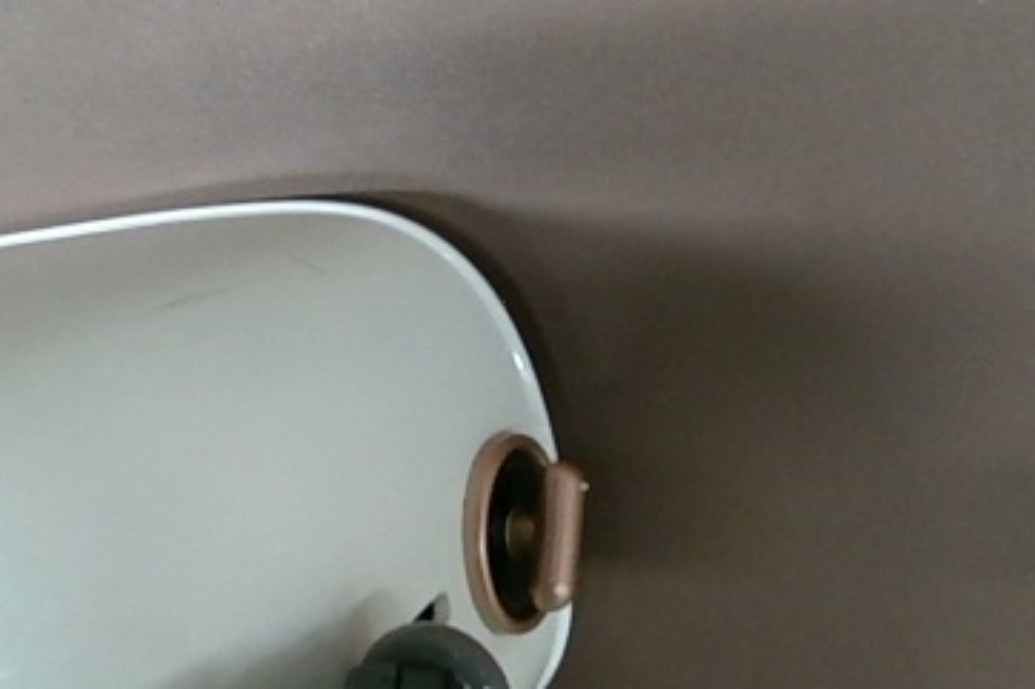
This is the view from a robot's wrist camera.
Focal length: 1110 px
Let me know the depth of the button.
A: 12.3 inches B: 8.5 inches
B: 8.5 inches
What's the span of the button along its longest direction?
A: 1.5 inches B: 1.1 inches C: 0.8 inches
A: 1.5 inches
